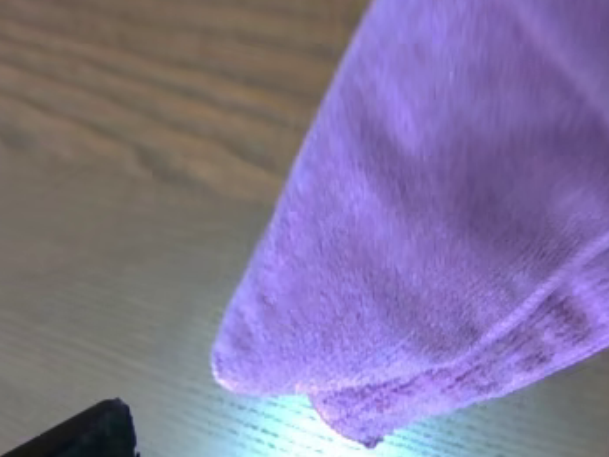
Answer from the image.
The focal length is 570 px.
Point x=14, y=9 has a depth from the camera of 282 millimetres.
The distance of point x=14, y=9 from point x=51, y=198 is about 91 millimetres.
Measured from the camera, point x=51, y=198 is 272 millimetres away.
